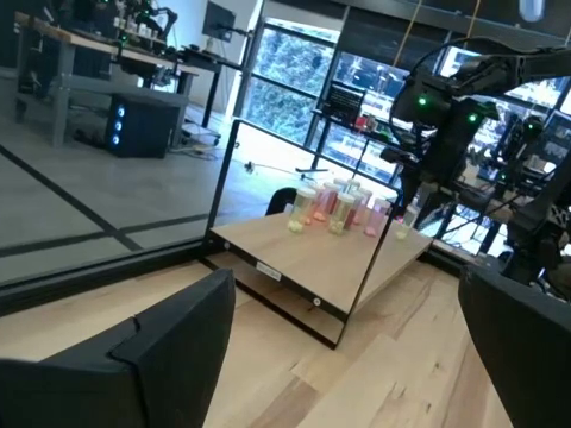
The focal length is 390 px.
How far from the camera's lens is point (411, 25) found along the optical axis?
10.305 ft

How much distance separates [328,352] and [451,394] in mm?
139

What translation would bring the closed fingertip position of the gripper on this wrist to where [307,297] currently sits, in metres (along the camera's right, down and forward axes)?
(0.007, 0.070, 0.305)

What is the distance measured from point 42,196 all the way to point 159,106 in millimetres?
998

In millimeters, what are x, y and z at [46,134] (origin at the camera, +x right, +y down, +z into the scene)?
(-1524, -506, 2566)

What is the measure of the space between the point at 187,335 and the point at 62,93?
8.737 ft

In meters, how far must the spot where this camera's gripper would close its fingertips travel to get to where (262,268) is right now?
0.336

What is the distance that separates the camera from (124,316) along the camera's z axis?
354mm

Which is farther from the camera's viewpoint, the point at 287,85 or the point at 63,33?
the point at 287,85

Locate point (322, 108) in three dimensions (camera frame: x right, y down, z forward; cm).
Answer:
(33.0, -91.1, 333.7)

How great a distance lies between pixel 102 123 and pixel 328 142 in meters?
1.769

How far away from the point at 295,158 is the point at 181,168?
3.492 ft

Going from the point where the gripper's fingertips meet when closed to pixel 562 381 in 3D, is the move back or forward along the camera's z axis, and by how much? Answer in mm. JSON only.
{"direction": "back", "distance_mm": 45}

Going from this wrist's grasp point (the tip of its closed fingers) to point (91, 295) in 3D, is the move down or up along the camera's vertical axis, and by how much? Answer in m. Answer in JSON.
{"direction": "down", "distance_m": 0.055}

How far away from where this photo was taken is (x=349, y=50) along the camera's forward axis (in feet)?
10.980

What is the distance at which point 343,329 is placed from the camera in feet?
1.336

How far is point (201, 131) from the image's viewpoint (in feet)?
10.625

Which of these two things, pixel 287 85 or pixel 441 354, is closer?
pixel 441 354

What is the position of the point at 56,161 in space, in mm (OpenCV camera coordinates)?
(-1280, -296, 2242)

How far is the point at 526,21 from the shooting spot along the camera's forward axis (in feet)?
9.335

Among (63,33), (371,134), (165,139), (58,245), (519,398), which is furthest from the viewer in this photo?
(371,134)

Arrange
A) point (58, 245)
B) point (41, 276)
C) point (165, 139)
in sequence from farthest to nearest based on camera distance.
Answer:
point (165, 139)
point (58, 245)
point (41, 276)

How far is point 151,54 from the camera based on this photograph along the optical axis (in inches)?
98.28

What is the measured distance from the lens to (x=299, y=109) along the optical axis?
139.20 inches

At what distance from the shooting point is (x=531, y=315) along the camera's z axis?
7.1cm

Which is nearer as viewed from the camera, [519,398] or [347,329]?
[519,398]

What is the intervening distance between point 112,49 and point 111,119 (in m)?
0.410
